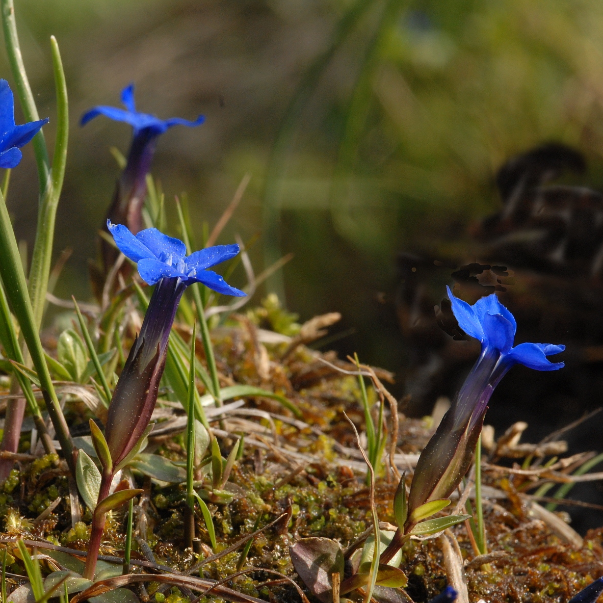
distance from camera to the star-shaped blue bloom seen at (174, 259): 91 mm
camera-to-reddish plant stem seen at (98, 528) distance: 96 mm
depth reading for point (274, 490): 121 mm
